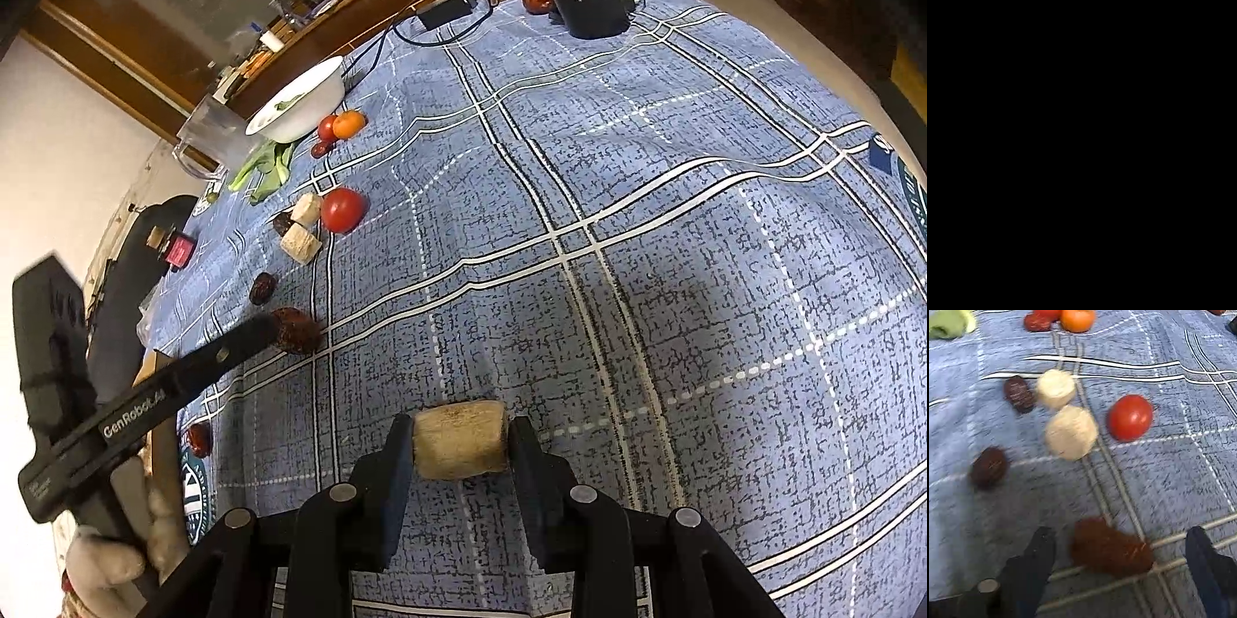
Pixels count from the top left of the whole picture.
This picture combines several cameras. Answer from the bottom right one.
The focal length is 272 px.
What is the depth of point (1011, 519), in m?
0.141
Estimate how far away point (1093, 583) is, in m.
0.134
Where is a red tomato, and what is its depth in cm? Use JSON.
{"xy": [1130, 418], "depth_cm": 17.4}
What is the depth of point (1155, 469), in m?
0.182
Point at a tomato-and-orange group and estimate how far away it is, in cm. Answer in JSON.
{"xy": [1066, 313], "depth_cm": 22.9}
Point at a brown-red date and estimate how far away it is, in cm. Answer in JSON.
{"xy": [1111, 548], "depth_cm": 13.6}
